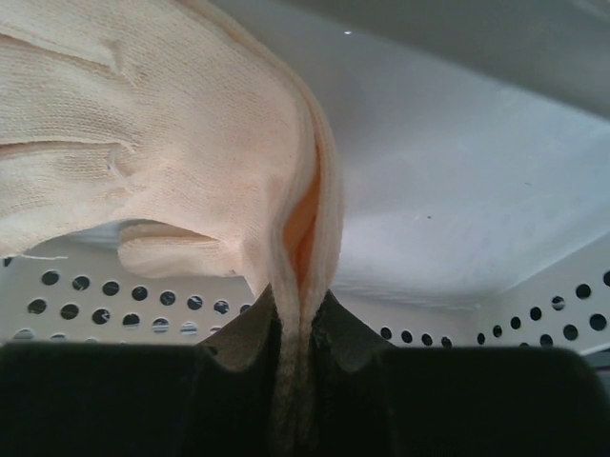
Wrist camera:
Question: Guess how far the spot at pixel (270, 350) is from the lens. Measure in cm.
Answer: 7.4

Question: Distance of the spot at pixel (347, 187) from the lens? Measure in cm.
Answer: 15.6

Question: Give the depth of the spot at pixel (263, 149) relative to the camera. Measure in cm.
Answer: 12.9

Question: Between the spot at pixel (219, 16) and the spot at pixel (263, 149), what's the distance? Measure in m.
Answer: 0.042

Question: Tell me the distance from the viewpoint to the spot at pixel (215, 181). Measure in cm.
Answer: 14.5

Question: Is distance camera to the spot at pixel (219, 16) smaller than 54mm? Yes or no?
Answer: No

